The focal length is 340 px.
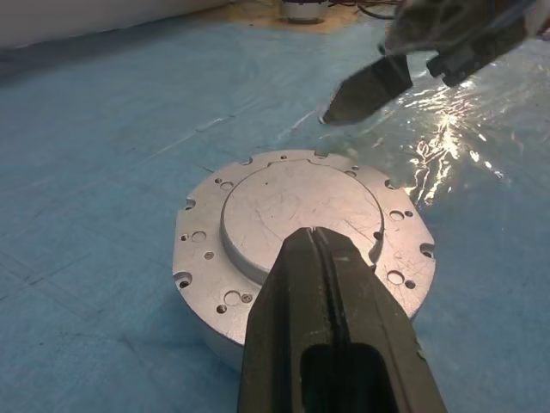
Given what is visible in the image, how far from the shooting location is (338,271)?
71 millimetres

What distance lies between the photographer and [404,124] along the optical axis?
0.274m

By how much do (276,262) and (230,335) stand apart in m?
0.029

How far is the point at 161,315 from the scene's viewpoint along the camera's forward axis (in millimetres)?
138

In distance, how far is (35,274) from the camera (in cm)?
15.5

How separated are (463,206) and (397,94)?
76 mm

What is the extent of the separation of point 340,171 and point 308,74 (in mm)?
266

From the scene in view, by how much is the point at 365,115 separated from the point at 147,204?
5.37 inches

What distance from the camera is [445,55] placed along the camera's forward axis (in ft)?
0.604

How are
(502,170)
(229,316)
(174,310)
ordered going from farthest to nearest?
(502,170)
(174,310)
(229,316)

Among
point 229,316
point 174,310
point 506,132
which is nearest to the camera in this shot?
point 229,316

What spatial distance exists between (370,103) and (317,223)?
107 millimetres

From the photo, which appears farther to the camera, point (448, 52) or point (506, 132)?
point (506, 132)

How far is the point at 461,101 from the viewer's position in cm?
30.8

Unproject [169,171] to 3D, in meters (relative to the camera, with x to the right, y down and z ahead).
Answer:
(-0.072, -0.024, 0.223)

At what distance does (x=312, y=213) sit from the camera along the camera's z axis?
12.2 centimetres

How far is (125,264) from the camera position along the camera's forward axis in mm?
160

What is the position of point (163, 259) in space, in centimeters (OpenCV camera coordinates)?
(-5.5, 2.5, 16.2)

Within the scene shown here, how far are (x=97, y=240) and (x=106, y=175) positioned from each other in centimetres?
6.5

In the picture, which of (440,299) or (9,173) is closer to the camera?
(440,299)

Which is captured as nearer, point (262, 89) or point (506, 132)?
point (506, 132)

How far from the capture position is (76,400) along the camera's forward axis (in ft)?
0.367

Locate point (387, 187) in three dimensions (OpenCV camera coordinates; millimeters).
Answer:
(46, -9, 143)
